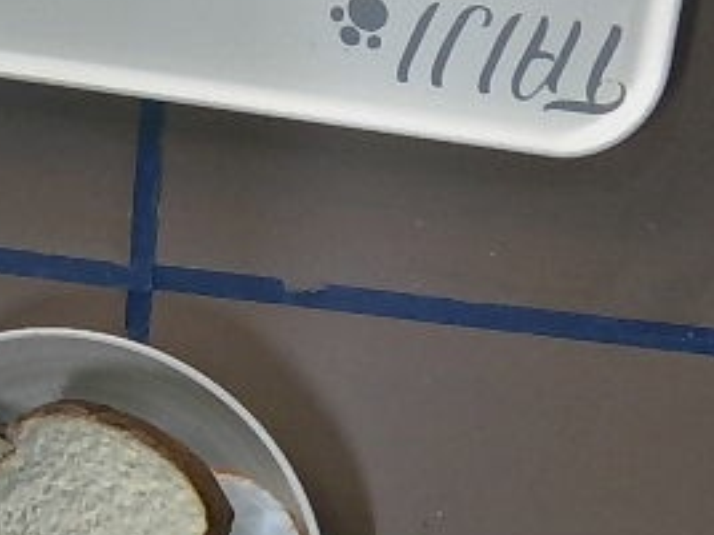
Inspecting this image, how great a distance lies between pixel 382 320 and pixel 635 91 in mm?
122

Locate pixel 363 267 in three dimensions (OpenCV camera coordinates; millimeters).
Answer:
(3, 0, 458)

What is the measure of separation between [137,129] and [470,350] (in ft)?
0.486

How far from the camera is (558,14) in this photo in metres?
0.435

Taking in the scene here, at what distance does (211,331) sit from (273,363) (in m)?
0.026

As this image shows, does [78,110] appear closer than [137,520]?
No

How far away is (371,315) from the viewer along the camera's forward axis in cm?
46.0

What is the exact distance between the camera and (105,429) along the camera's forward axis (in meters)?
0.442

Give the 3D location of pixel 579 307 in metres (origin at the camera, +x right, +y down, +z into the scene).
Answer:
(0.081, 0.015, 0.448)

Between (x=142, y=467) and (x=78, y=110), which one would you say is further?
(x=78, y=110)

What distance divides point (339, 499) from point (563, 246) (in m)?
0.128

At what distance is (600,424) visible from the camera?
452mm

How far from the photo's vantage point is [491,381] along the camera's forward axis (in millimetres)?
456

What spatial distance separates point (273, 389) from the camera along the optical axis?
47.0cm

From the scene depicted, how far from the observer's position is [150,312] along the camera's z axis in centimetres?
47.4

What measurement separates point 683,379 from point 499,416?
6.8cm

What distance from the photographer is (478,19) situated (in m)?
0.439

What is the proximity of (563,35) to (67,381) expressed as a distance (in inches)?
8.87

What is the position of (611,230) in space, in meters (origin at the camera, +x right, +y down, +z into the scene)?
(0.091, -0.013, 0.443)

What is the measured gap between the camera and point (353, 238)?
45.7 cm
